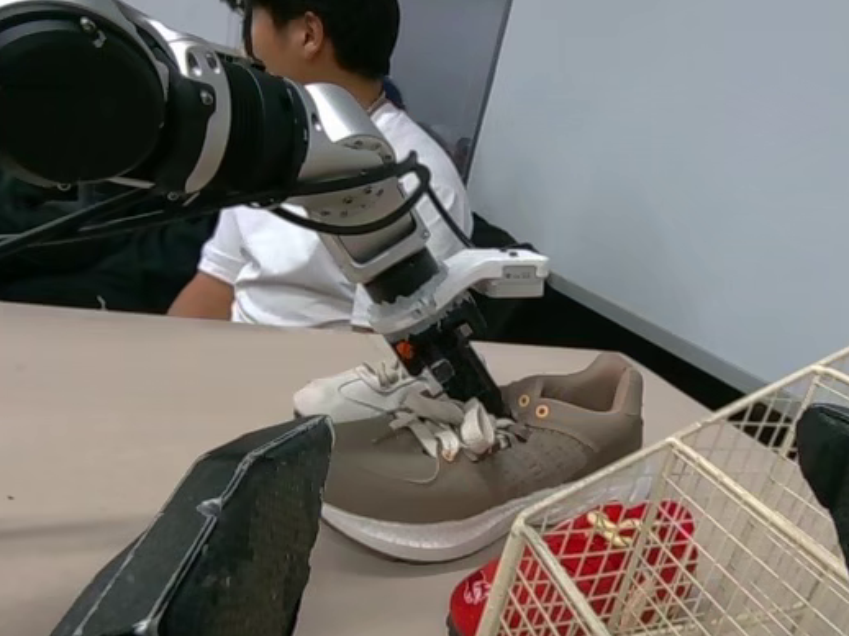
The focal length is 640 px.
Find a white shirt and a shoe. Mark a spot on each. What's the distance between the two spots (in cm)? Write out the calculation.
White shirt: pixel (279, 269), depth ≈ 87.7 cm
Shoe: pixel (433, 479), depth ≈ 34.9 cm
Gap across the image ≈ 34.0 cm
Depth gap = 87.7 − 34.9 = 52.8 cm
Straight-line distance = √(gap across the image² + depth gap²) = √(34.0² + 52.8²) = 62.8 cm
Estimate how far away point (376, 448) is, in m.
0.356
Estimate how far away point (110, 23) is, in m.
0.214
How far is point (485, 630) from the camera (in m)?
0.261
